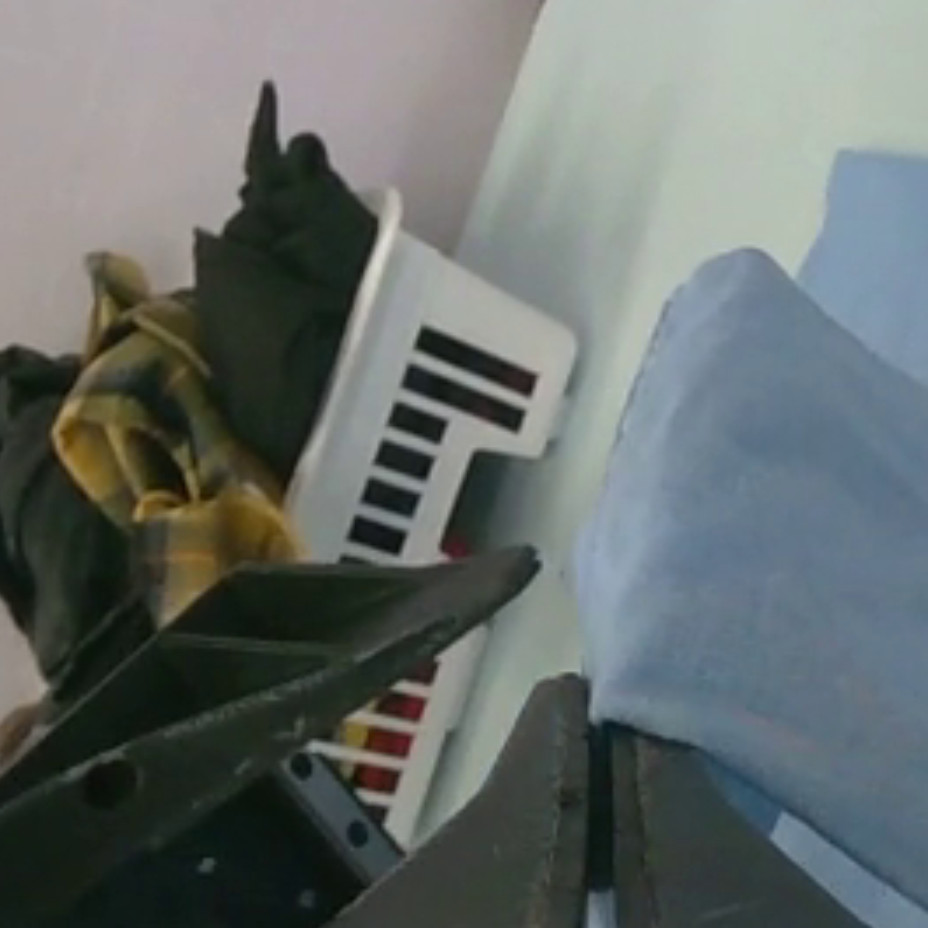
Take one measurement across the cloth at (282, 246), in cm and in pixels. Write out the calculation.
Physical size: about 14.1 cm
Opposite edges: (225, 426), (317, 139)
Apparent size = sqrt((317 - 225)^2 + (426 - 139)^2) = 301 px
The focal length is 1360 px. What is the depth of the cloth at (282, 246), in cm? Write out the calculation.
Distance from the camera = focal length * physical size / apparent size = 1360 * 14.1 / 301 = 63.7 cm
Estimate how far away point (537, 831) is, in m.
0.10
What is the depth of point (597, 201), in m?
0.81
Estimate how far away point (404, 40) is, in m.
0.93
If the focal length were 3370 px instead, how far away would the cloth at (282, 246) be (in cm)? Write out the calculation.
Distance from the camera = focal length * physical size / apparent size = 3370 * 14.1 / 301 = 157.9 cm
